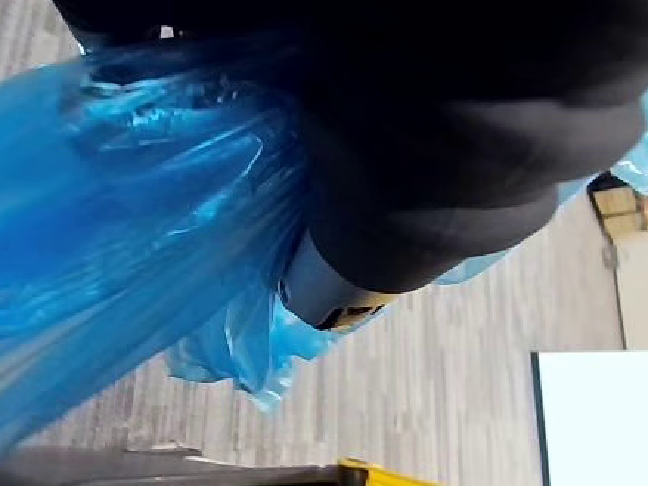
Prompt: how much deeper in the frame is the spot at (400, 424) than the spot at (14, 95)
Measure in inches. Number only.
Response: 46

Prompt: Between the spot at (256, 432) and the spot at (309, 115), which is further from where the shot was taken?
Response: spot at (256, 432)

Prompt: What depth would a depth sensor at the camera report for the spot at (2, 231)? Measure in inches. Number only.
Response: 4

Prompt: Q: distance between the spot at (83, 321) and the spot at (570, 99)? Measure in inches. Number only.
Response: 4

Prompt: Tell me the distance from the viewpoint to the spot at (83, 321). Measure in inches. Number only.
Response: 4

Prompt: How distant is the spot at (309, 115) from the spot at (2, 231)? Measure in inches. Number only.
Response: 3

